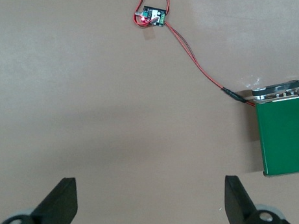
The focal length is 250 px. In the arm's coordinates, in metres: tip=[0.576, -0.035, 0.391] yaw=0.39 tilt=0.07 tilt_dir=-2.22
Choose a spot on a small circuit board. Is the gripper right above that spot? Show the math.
Small circuit board: at (153, 16)
Spot straight below the gripper: (174, 93)
Offset right in the image ≈ -0.042 m
Offset up in the image ≈ 0.166 m
Image right, in the arm's axes = (cos(yaw), sin(yaw)) = (cos(0.39), sin(0.39)) = (0.925, 0.380)
Image up, in the arm's axes = (-sin(yaw), cos(yaw)) = (-0.380, 0.925)
Move = offset right × image right + offset up × image up = -0.042 × (0.925, 0.380) + 0.166 × (-0.380, 0.925) = (-0.102, 0.138) m
Goal = tip + move = (0.576, -0.035) + (-0.102, 0.138) = (0.474, 0.103) m
Length of the move = √((-0.102)² + 0.138²) = 0.172 m
Lined up (within 0.02 m)? 0.172 ≥ 0.02, so no
